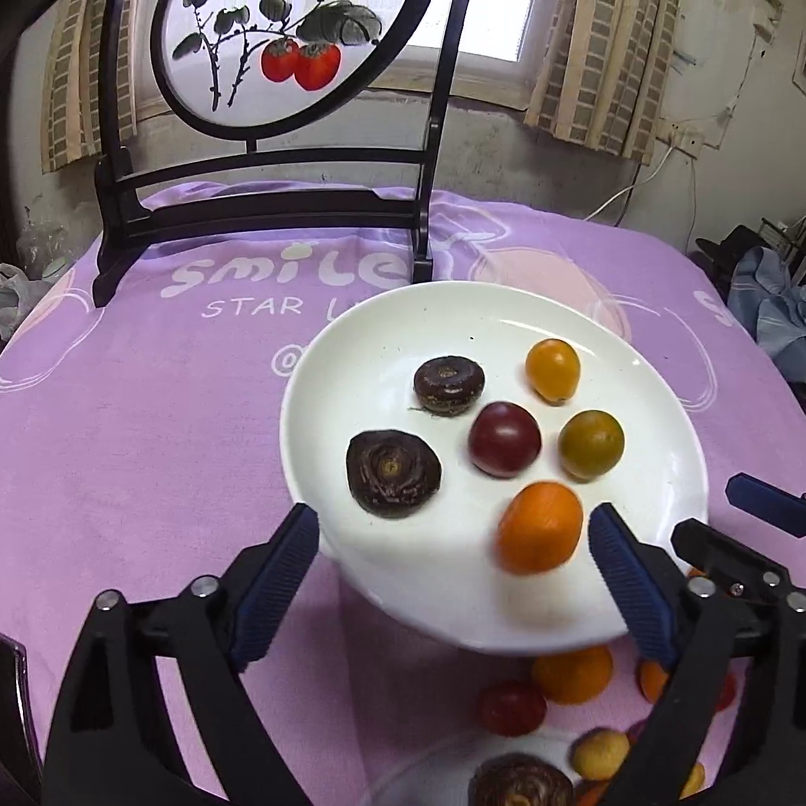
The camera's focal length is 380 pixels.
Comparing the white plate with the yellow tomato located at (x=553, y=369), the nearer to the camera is the white plate.
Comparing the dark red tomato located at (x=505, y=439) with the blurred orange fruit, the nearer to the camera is the blurred orange fruit.
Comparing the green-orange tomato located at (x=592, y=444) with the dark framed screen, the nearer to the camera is the green-orange tomato.
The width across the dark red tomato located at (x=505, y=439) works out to 0.04 metres.
